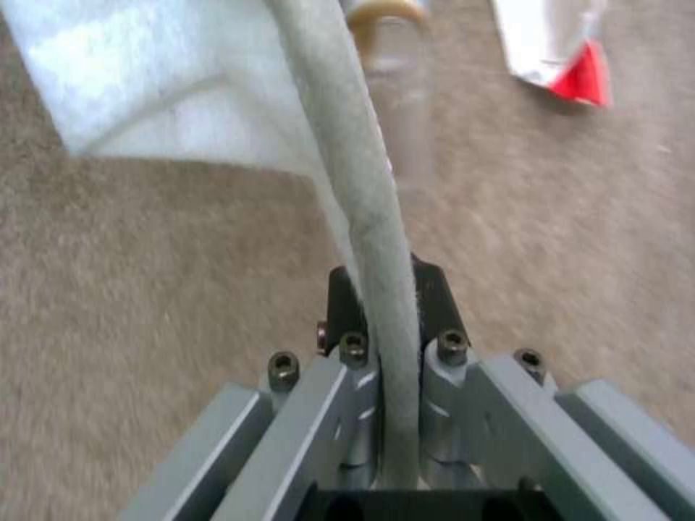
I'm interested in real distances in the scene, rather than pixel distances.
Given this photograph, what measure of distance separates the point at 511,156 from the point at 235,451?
31.3cm

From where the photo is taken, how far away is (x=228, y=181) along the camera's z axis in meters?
0.210

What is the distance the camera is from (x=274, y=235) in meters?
0.220

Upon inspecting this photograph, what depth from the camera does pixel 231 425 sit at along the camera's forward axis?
0.071m

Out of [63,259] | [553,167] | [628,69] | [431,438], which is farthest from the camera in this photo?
[628,69]

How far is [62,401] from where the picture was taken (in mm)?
168

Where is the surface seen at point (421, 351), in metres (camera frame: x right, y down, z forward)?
(0.020, 0.019, 0.100)

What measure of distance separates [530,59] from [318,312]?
24.3cm

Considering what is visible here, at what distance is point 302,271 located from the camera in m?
0.227

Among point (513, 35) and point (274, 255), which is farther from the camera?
point (513, 35)

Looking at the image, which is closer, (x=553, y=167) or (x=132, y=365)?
(x=132, y=365)

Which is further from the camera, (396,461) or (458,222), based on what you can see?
(458,222)

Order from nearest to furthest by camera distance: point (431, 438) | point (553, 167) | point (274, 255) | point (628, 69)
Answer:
point (431, 438), point (274, 255), point (553, 167), point (628, 69)

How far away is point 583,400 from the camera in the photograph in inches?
2.89

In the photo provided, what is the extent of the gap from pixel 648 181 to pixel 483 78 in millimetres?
248

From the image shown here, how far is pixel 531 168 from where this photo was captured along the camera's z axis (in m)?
0.325

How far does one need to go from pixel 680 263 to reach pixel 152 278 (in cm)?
54.4

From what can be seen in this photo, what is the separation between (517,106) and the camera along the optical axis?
12.77 inches

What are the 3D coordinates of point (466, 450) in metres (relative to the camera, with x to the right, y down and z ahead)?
(0.030, 0.036, 0.090)

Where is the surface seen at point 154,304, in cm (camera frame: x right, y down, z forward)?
(-10.4, 1.8, 18.8)

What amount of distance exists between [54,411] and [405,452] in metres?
0.170

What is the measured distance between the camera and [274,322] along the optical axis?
21.7 cm
